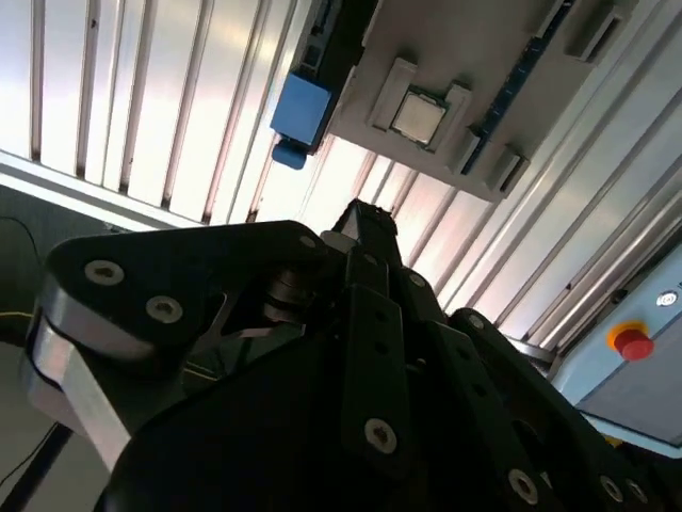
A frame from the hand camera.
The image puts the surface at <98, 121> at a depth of 0.361 metres.
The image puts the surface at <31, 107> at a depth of 0.357 metres.
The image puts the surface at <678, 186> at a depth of 0.364 metres.
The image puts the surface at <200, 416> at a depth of 0.062 metres.
